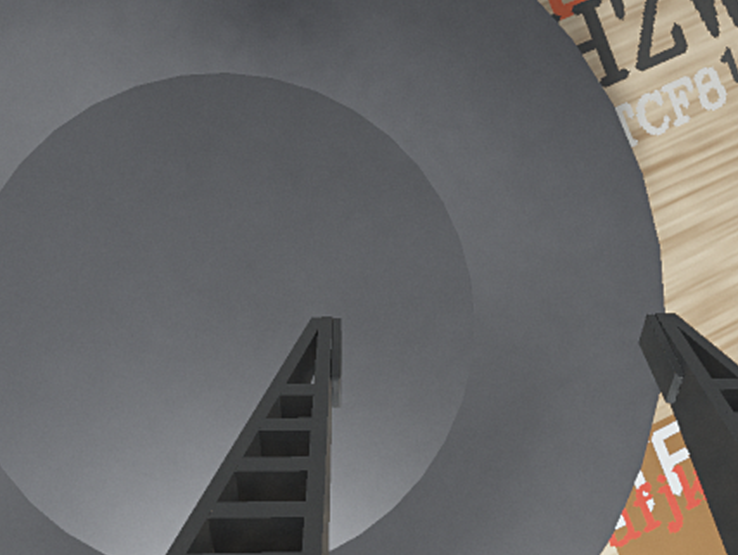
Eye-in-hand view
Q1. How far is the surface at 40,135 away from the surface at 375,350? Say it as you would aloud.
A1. Twelve centimetres

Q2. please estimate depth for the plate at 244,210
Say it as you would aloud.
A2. Twenty-three centimetres

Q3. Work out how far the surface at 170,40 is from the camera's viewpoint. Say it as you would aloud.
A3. Twenty-two centimetres

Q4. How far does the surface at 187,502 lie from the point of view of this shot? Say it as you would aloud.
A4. Twenty-three centimetres

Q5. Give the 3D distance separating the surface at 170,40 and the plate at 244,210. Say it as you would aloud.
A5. Five centimetres

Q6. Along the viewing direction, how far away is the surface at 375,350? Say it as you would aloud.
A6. Twenty-four centimetres

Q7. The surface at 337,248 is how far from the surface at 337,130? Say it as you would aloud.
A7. Four centimetres

